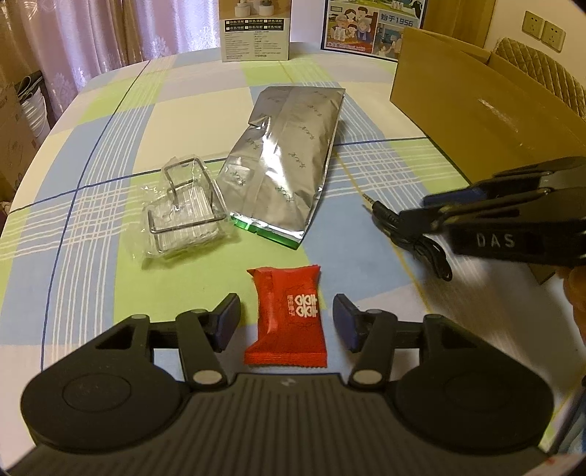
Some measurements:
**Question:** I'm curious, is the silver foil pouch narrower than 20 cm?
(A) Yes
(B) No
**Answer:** (A) Yes

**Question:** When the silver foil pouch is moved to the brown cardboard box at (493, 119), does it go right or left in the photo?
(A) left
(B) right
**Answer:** (B) right

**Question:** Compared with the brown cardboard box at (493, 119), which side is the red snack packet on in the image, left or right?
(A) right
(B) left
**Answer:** (B) left

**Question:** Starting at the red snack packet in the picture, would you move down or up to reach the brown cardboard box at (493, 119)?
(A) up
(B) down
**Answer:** (A) up

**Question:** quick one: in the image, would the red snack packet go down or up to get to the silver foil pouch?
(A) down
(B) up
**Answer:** (B) up

